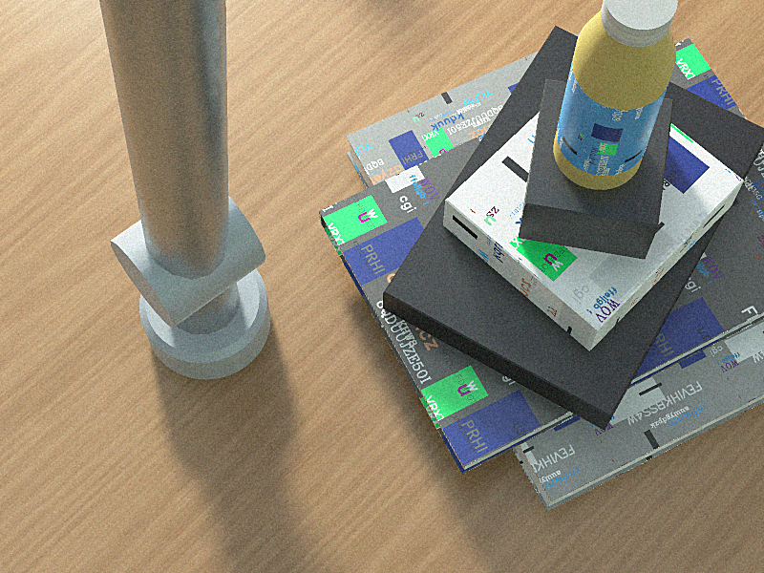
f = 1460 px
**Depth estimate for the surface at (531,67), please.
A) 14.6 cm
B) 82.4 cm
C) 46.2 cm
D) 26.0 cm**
B

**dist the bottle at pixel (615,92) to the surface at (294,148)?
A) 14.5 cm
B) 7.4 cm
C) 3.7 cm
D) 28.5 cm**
D

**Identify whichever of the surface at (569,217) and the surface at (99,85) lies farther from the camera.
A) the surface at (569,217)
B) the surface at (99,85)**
B

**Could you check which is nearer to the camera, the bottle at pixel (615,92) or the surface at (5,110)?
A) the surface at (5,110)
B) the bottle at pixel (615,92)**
B

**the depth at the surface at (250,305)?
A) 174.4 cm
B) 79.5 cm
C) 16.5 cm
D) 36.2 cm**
B

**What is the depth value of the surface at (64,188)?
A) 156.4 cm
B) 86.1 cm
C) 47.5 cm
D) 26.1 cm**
B

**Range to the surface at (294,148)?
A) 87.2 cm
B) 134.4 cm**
A

